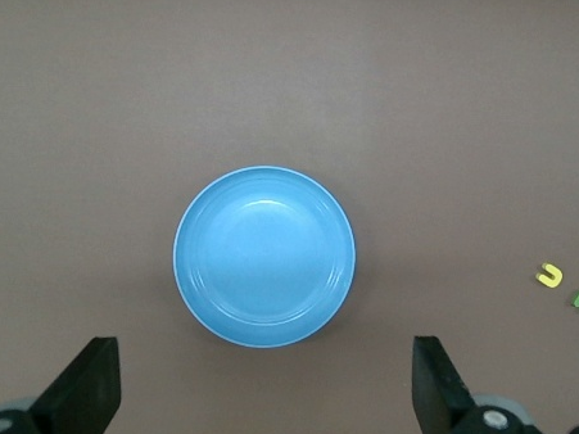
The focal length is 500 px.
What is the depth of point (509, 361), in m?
0.57
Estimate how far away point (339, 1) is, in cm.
57.5
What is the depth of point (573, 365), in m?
0.57
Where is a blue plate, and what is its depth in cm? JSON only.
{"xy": [265, 245], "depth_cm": 55.7}
